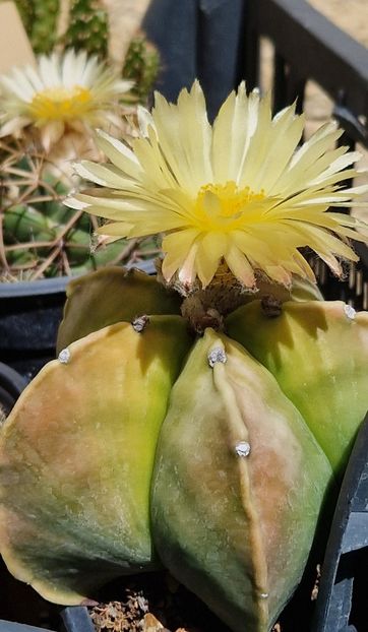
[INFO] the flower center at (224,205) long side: 15 millimetres
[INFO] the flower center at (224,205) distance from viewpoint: 285 millimetres
